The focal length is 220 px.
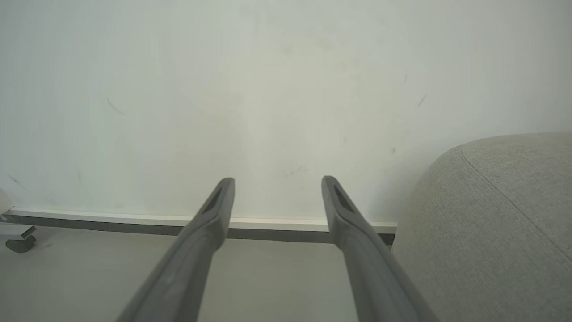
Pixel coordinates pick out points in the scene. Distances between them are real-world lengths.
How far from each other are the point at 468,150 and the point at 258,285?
42.8 cm

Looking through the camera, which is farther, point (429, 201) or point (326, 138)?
point (326, 138)

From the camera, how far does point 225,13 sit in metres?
0.313

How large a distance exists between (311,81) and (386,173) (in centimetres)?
21.5

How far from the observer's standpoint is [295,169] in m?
0.433

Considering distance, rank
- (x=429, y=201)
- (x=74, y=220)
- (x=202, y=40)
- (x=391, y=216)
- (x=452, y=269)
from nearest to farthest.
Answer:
1. (x=452, y=269)
2. (x=429, y=201)
3. (x=202, y=40)
4. (x=391, y=216)
5. (x=74, y=220)

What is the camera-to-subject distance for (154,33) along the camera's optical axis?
0.340 meters

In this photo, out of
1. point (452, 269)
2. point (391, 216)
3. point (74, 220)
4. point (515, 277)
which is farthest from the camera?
point (74, 220)

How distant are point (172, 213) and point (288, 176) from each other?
326 mm

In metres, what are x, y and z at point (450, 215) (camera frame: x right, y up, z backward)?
(0.165, -0.038, -0.218)

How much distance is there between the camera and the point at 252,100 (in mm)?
374

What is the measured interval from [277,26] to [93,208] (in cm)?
65.4

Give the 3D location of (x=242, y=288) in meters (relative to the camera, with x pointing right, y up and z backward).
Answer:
(-0.092, -0.231, -0.454)

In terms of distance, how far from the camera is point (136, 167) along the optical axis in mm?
488

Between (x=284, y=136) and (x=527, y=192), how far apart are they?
1.037ft

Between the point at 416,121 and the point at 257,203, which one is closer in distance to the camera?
the point at 416,121

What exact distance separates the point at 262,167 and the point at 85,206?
1.736 ft

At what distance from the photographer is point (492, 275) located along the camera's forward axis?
0.159m

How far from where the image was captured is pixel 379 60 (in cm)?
31.6

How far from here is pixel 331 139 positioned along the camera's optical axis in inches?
15.33

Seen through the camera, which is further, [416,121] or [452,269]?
[416,121]

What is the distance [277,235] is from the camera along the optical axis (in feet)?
1.765

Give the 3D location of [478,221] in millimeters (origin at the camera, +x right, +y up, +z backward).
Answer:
(168, -38, -187)
